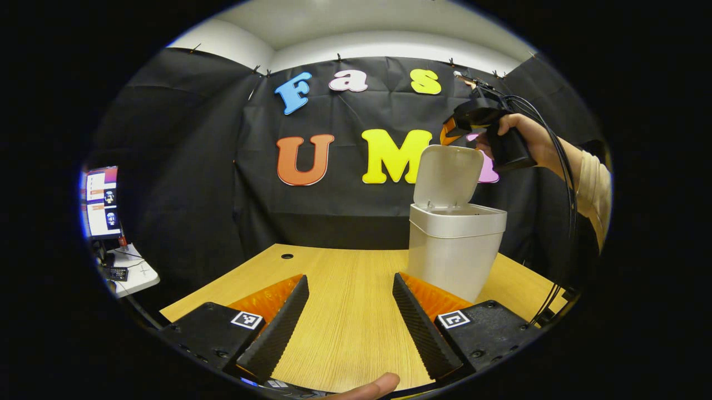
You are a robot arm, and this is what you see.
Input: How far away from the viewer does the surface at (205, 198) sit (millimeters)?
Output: ~610 mm
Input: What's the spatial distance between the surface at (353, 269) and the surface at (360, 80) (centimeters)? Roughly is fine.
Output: ~106 cm
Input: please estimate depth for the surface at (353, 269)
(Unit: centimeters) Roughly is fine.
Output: ~59 cm
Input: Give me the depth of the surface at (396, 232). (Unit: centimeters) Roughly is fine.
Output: ~77 cm
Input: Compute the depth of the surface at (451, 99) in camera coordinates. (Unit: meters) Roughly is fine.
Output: ~0.73 m
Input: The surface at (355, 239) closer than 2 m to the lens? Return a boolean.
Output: True
